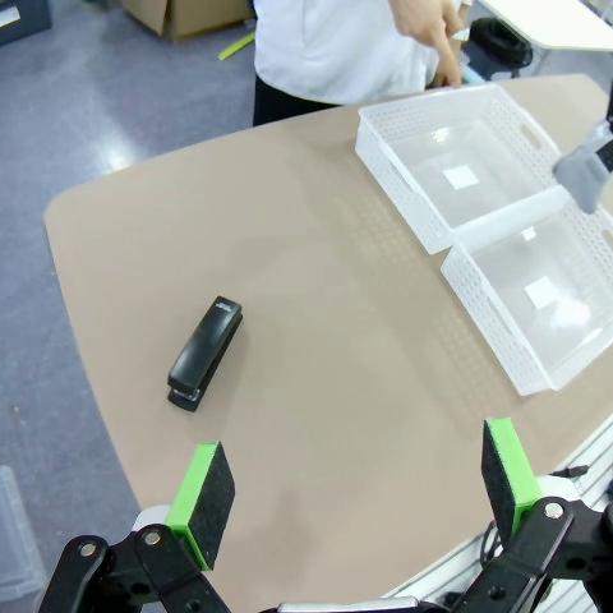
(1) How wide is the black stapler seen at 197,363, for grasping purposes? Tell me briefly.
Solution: Something like 3.7 cm.
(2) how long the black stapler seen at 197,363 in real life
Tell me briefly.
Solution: It comes to about 11.9 cm.
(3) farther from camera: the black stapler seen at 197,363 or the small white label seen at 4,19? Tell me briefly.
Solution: The farther one is the small white label.
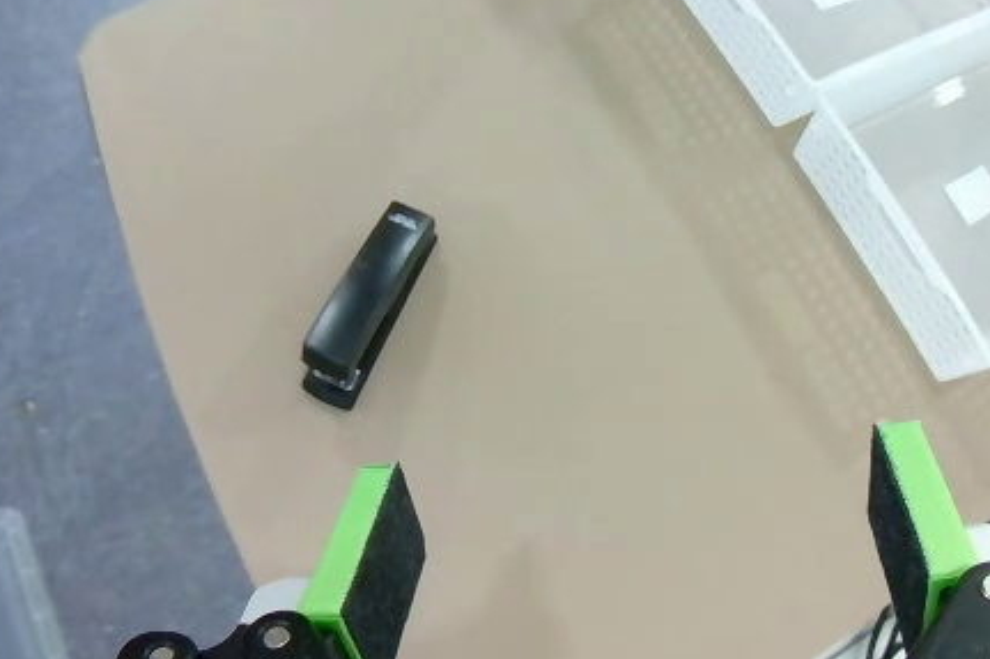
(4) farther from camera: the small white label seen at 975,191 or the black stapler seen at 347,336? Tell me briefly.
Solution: The farther one is the small white label.
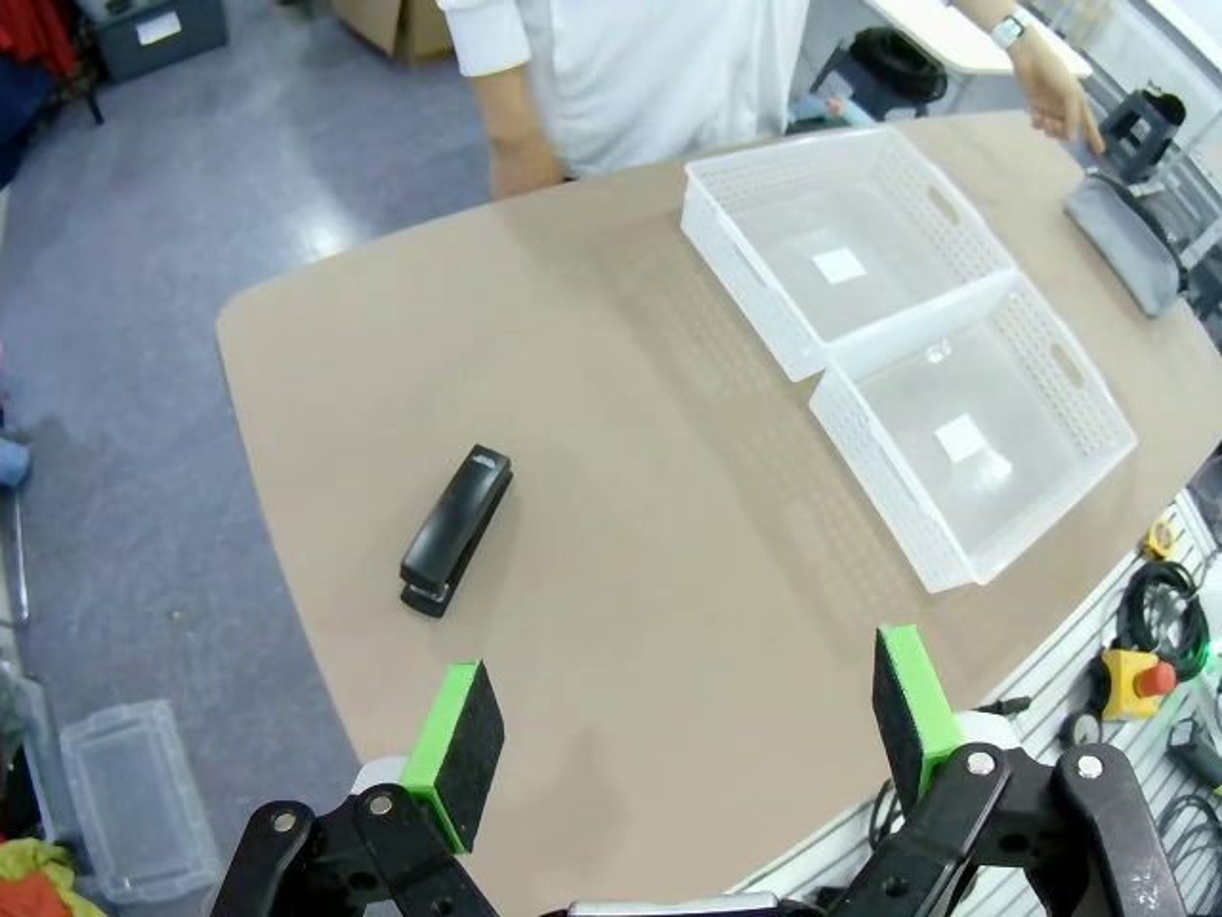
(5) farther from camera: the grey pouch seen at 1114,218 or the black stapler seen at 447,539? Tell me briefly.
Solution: The farther one is the grey pouch.
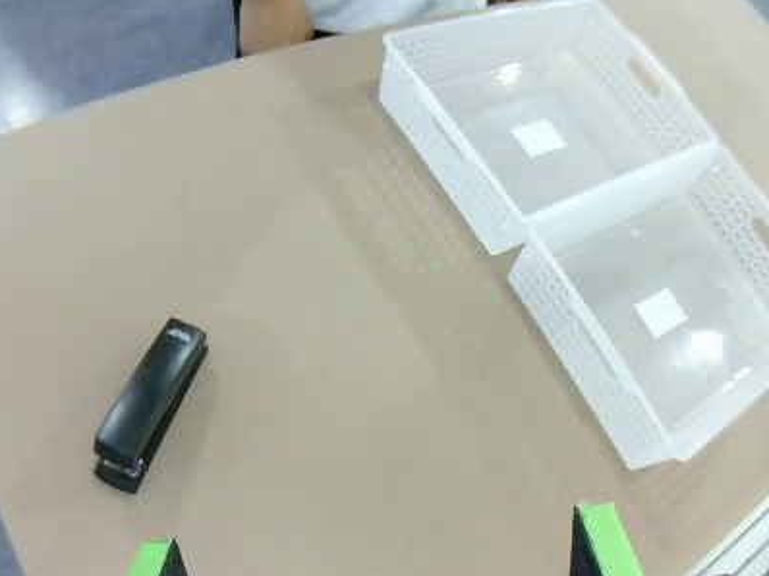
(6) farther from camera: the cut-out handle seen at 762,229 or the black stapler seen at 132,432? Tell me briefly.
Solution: The farther one is the cut-out handle.
